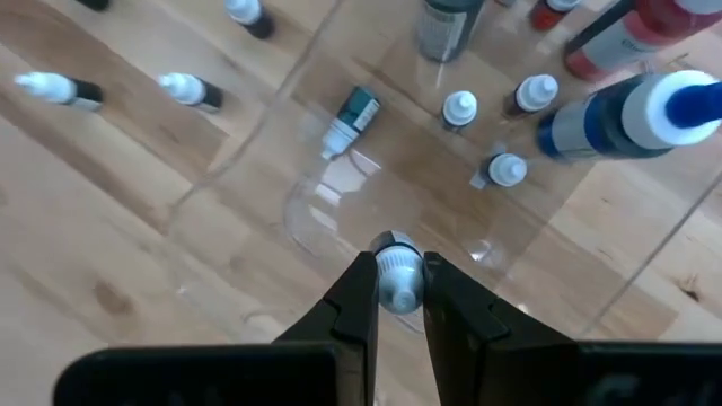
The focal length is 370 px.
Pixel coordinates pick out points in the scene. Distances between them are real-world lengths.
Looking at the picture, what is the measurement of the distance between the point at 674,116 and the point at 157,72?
286mm

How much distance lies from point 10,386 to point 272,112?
29.7 centimetres

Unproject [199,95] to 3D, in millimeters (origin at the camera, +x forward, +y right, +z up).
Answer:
(217, -100, 65)

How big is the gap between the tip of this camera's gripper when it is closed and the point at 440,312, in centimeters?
3.1

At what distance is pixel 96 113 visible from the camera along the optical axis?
256mm

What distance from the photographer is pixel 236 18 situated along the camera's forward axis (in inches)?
8.24

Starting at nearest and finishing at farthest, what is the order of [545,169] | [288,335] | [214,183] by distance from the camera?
[288,335]
[545,169]
[214,183]

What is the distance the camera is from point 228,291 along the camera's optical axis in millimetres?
257

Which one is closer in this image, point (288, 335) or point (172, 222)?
point (288, 335)

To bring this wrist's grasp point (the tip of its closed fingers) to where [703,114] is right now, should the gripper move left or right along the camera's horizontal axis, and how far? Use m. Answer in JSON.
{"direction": "right", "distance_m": 0.101}

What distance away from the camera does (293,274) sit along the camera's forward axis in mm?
251

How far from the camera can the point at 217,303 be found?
0.848 ft

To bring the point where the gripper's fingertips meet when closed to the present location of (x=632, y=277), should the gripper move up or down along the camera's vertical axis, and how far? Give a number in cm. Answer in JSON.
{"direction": "down", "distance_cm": 2.8}

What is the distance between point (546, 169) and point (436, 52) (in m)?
0.100

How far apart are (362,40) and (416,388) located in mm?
234

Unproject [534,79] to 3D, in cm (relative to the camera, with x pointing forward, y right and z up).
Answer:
(18.0, 8.3, 6.2)

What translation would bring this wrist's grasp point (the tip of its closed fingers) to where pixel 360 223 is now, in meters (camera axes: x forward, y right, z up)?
(0.134, -0.014, 0.006)

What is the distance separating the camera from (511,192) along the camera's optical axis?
0.759 feet

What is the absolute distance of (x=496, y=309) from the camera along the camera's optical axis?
6.9 cm

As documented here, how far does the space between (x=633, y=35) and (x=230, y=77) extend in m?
0.226

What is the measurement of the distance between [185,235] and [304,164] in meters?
0.100

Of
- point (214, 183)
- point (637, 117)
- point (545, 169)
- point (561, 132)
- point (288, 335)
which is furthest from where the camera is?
point (214, 183)

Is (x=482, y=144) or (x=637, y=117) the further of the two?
(x=482, y=144)

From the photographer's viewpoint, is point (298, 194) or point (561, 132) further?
point (298, 194)

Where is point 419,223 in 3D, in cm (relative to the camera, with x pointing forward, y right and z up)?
(23.9, 3.5, -1.3)

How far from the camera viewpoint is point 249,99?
244 millimetres

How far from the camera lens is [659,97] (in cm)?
12.7
